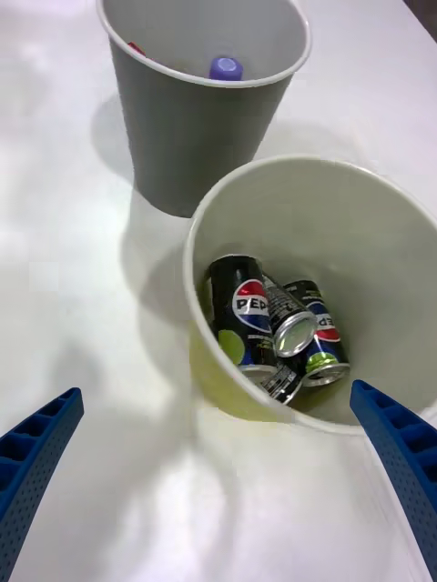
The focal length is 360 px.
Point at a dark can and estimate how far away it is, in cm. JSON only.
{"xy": [327, 358], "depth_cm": 33.9}
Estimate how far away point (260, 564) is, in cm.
35.7
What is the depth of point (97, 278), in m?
0.449
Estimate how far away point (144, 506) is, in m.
0.358
